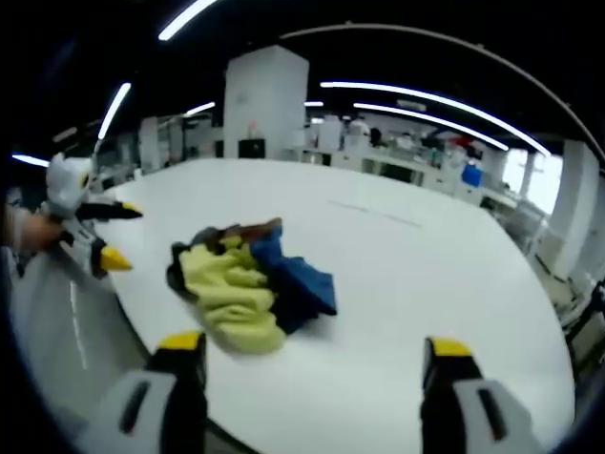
the spot at (461, 257) distance from viewpoint (millimetres) = 351
d(the spot at (386, 81), the spot at (296, 89)) (millimetres) = 2500
the spot at (375, 344) range from camera (millimetres) = 184
point-to-point distance the spot at (246, 202)–the spot at (375, 344) (millimetres) = 505
the spot at (323, 315) range from camera (millimetres) = 226
distance from camera to the spot at (386, 81) (millimetres) = 3584
the spot at (296, 89)-the spot at (246, 202) closer to camera = spot at (246, 202)
